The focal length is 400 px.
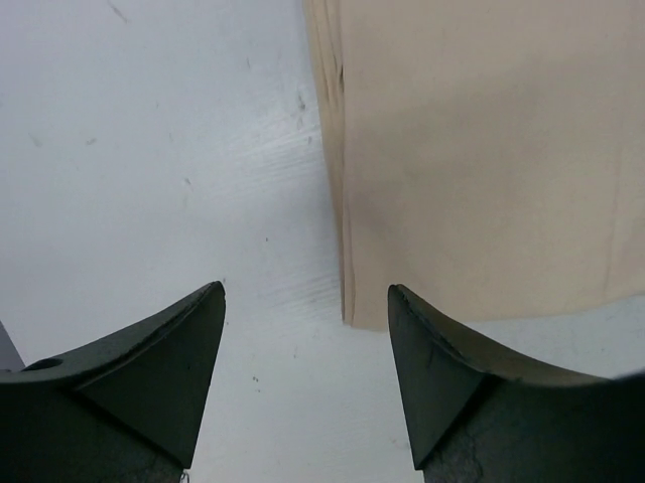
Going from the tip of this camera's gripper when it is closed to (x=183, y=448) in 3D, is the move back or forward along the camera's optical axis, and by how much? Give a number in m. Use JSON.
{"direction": "back", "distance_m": 0.043}

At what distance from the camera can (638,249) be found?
0.884ft

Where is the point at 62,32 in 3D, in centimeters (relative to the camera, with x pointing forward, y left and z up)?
(26.1, 17.1, 14.2)

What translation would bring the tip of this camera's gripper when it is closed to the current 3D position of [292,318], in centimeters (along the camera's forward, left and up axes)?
(15.1, 1.6, -3.8)

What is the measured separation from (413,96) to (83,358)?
240mm

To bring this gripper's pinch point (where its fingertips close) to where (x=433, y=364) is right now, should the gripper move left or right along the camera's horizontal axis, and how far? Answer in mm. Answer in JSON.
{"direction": "right", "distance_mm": 31}

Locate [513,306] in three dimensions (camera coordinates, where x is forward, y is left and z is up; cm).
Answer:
(28.6, -14.0, -4.4)

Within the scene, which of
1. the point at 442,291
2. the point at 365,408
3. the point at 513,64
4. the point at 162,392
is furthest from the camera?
the point at 365,408

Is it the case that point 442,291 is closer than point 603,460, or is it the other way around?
point 603,460

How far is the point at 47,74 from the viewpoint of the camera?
0.881 feet

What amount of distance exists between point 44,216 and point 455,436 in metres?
0.324

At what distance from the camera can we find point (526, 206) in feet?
0.878

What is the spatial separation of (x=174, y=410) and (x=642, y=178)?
0.307 m

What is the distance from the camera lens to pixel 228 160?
274mm

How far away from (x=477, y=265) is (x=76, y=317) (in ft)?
1.023

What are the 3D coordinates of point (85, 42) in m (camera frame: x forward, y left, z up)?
(0.261, 0.157, 0.136)

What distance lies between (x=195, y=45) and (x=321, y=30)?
3.29 inches

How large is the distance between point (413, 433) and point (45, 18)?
0.327 meters

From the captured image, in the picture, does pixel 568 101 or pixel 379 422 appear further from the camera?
pixel 379 422

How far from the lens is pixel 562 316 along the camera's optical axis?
0.285 meters

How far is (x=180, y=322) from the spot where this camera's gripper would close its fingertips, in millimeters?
56

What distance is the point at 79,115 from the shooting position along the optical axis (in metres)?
0.274

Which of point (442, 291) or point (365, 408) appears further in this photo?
point (365, 408)

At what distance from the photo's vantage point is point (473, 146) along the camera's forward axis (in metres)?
0.260

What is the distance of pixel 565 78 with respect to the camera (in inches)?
9.70

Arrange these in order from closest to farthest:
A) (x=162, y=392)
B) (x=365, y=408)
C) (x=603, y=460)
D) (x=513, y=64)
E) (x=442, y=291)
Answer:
(x=603, y=460), (x=162, y=392), (x=513, y=64), (x=442, y=291), (x=365, y=408)

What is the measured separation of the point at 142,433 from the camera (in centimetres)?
8.2
